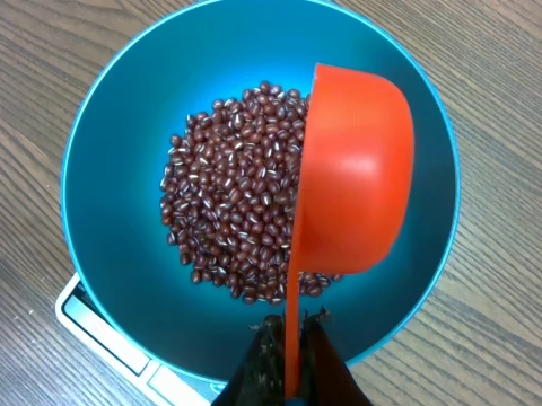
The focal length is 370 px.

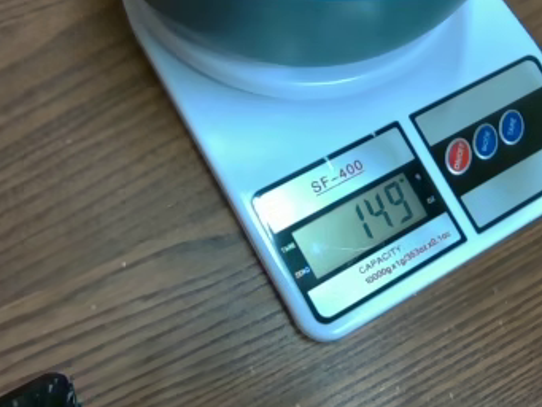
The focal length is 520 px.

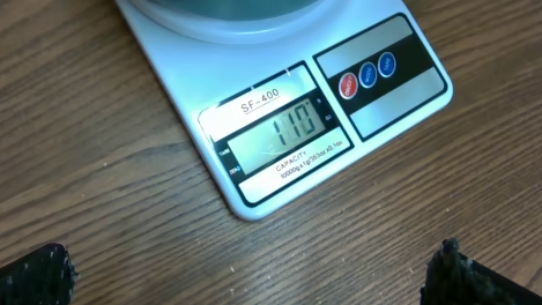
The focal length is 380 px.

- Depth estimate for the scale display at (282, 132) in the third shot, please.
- ~20.1 centimetres
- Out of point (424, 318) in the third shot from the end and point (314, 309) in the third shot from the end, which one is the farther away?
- Point (424, 318) in the third shot from the end
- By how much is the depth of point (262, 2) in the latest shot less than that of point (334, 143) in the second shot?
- 4.9 centimetres
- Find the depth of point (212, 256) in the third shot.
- ~19.6 centimetres
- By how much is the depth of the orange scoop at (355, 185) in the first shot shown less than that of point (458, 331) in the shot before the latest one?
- 10.1 centimetres
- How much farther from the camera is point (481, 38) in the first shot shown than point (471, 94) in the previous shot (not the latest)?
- 4.1 centimetres
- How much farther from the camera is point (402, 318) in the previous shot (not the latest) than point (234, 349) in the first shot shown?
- 3.3 centimetres
